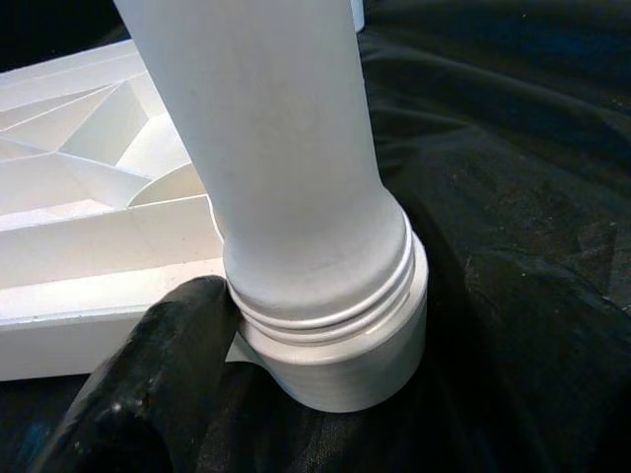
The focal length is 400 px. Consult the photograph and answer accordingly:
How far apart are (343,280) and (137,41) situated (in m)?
0.053

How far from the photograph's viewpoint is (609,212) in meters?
0.132

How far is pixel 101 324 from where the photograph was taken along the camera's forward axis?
0.102m

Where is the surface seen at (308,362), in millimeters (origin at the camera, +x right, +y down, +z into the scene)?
(-2, 27, 84)

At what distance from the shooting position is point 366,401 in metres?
0.100

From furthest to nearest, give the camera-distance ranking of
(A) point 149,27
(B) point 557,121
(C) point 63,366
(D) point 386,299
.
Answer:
(B) point 557,121 → (C) point 63,366 → (D) point 386,299 → (A) point 149,27

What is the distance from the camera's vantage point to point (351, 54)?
0.064 meters

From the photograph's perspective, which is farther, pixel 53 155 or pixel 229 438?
pixel 53 155

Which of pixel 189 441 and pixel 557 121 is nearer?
pixel 189 441

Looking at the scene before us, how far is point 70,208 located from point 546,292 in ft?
0.710

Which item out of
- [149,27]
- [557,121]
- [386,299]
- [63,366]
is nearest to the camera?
[149,27]

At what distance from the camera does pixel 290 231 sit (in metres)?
0.072

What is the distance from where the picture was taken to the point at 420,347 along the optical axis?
0.101 metres

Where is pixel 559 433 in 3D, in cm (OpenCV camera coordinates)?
(4.0, 3.3, 6.6)

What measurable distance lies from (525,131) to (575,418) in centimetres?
15.4

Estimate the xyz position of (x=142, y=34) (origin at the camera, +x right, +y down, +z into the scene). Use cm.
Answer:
(-2.6, -2.9, 5.9)

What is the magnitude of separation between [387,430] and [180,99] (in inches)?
3.47

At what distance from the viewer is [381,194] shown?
8.1 centimetres

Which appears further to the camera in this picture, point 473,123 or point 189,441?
point 473,123

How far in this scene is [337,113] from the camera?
6.4cm

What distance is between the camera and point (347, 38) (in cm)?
6.3

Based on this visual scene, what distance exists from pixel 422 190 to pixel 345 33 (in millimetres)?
105

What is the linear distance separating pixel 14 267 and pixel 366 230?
15.7 centimetres
